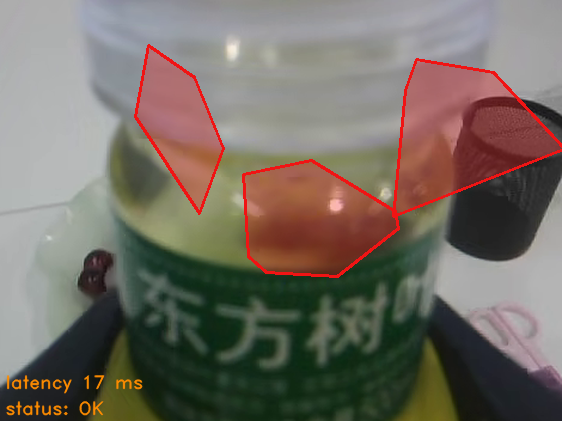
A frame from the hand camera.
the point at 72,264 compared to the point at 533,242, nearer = The point at 72,264
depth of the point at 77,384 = 85 millimetres
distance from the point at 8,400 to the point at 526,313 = 427 millimetres
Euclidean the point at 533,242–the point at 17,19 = 666 millimetres
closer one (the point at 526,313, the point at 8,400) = The point at 8,400
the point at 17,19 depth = 750 millimetres
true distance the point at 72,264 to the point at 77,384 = 362 millimetres
